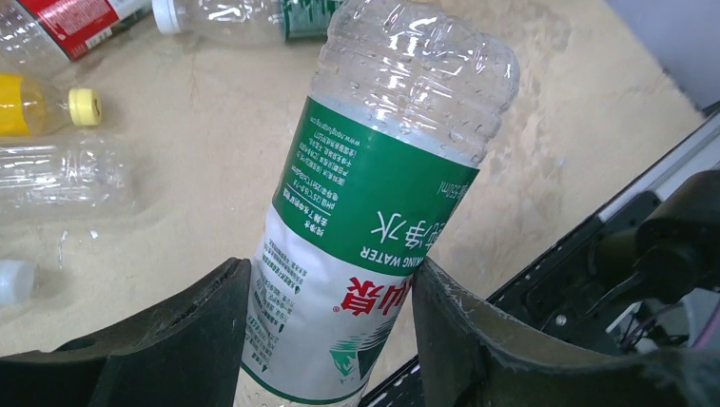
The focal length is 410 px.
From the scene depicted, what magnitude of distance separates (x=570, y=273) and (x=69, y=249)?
0.437 metres

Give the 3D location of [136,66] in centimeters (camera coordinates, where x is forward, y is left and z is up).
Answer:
(37.1, 20.7, 12.7)

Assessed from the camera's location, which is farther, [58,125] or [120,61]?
[120,61]

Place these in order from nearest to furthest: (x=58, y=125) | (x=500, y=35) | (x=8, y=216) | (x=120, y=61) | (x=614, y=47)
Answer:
(x=8, y=216) < (x=58, y=125) < (x=120, y=61) < (x=500, y=35) < (x=614, y=47)

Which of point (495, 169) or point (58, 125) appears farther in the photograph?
point (495, 169)

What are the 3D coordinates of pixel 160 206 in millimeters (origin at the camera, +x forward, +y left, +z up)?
(342, 169, -3)

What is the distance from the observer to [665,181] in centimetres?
45.3

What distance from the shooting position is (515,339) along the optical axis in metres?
0.076

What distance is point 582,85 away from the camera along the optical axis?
47.1cm

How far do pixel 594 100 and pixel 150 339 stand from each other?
1.702 ft

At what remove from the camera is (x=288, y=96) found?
1.289 ft

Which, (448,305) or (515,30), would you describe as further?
(515,30)

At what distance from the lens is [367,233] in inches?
4.48

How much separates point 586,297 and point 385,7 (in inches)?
14.69

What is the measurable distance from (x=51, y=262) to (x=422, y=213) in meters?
0.331

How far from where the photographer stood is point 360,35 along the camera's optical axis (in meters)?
0.107

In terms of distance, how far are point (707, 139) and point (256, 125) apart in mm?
514

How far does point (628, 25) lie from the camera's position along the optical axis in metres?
0.524

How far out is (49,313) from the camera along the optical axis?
1.003ft

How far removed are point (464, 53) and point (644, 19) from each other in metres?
0.577

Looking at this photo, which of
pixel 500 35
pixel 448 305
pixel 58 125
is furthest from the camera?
pixel 500 35

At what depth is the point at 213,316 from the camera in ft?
0.320

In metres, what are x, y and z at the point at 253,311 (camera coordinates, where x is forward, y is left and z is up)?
(0.133, 0.035, -0.035)
